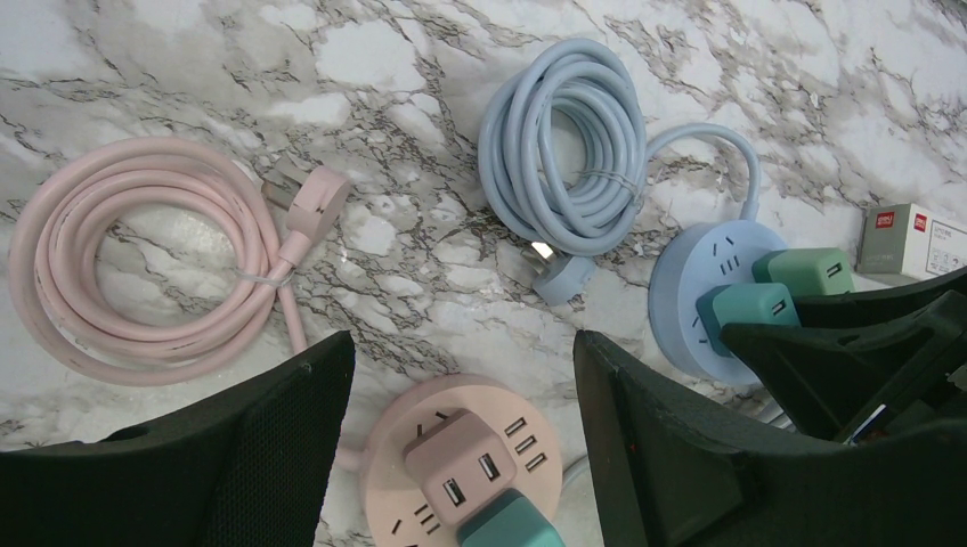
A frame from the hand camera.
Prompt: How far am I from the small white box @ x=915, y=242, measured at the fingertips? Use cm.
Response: Measured from the fingertips, the small white box @ x=915, y=242 is 40.0 centimetres away.

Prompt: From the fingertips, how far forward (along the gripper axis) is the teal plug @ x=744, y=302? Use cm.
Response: The along-axis distance from the fingertips to the teal plug @ x=744, y=302 works out to 8.7 centimetres.

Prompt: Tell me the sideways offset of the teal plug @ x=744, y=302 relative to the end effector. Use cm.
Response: The left-right offset of the teal plug @ x=744, y=302 with respect to the end effector is 15.4 centimetres right.

